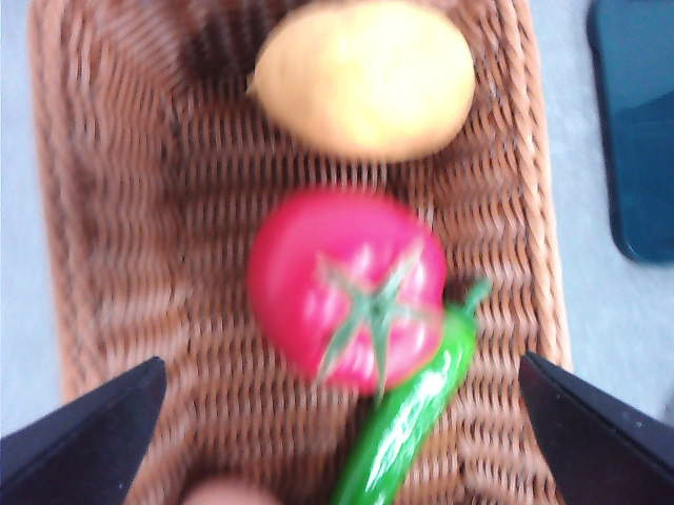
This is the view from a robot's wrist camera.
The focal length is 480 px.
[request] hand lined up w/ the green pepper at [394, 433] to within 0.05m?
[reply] No
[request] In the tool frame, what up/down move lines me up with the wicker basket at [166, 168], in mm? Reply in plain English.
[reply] The gripper's vertical error to the wicker basket at [166, 168], expressed in its own frame, is 29mm up.
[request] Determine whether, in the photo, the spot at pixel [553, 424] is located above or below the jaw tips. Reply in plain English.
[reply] In the photo, the spot at pixel [553, 424] is below the jaw tips.
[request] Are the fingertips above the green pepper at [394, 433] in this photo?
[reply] Yes.
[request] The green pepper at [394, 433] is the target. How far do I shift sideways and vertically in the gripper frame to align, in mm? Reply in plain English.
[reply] To center the green pepper at [394, 433] on the tool axis, the gripper moves 21mm right and 81mm down.
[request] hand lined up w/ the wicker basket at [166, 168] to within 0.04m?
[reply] No
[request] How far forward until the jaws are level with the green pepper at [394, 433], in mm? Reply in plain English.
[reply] The axial distance from the jaws to the green pepper at [394, 433] is 69mm.
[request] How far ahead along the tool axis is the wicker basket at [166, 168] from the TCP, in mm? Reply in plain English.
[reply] Depth-wise, along the approach, the wicker basket at [166, 168] lies in front of the fingers by 122mm.
